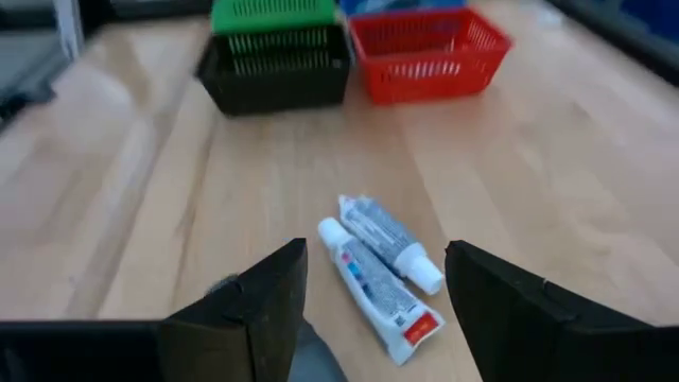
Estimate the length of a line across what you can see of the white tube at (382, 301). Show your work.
Physical size ≈ 8.6 cm
Opposite edges: (323, 241), (421, 342)
Apparent size = sqrt((421 - 323)^2 + (342 - 241)^2) = 141 px
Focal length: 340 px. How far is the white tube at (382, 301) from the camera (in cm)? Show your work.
Distance from the camera = focal length * physical size / apparent size = 340 * 8.6 / 141 = 20.7 cm
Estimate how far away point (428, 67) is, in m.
0.33
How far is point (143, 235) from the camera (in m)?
0.26
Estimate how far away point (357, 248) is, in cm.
22.0
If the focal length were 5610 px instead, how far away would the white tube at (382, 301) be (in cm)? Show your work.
Distance from the camera = focal length * physical size / apparent size = 5610 * 8.6 / 141 = 342.2 cm
